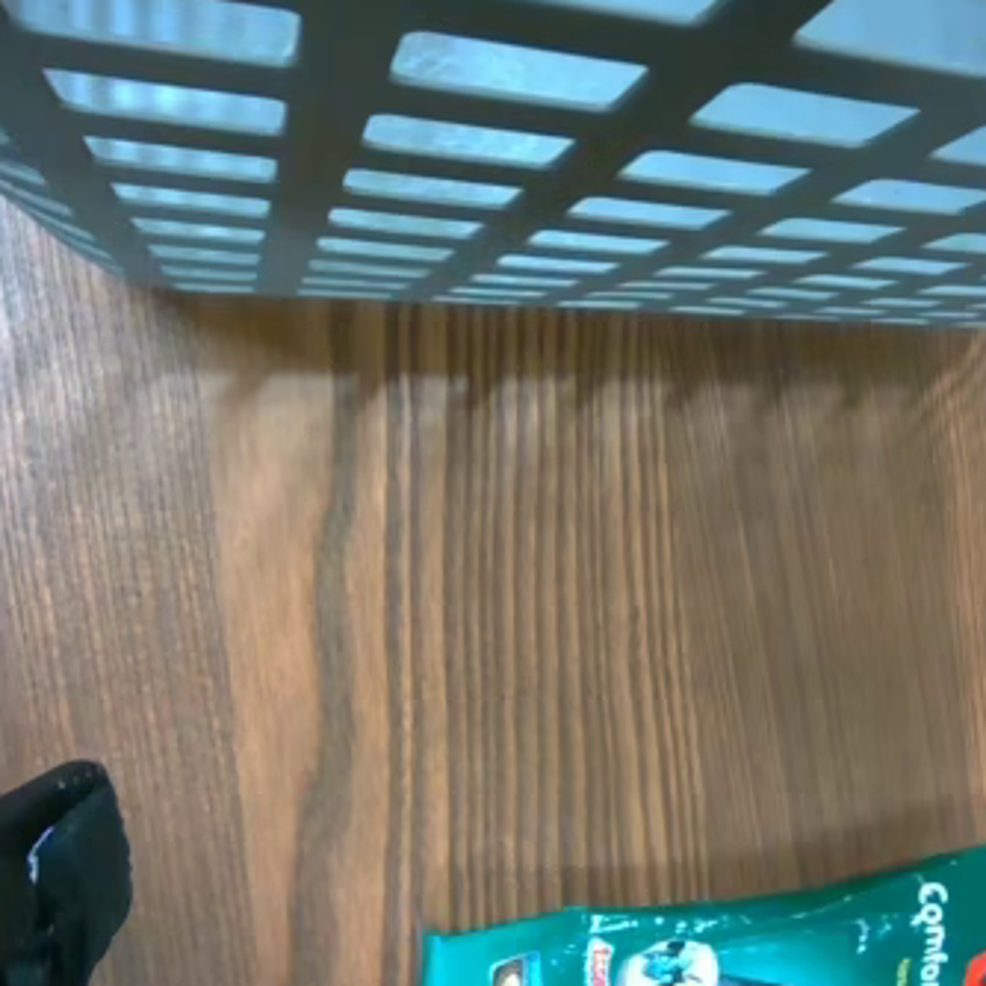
What is the Euclidean distance from the gripper fingertips to the green packet near column 904, row 937? Give it in inches. Answer in JSON.
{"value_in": 11.9}
